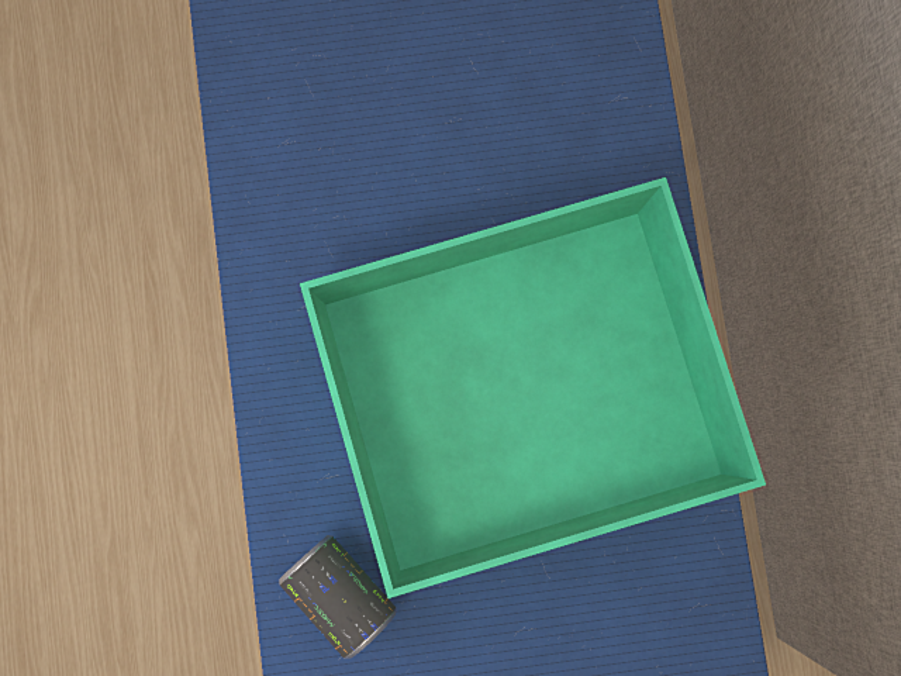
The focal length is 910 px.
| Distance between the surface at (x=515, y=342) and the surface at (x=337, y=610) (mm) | 344 millimeters |
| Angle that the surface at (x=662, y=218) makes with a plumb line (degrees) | 0° |
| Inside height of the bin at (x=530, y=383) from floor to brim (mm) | 120 millimeters |
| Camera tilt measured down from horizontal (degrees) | 84° |
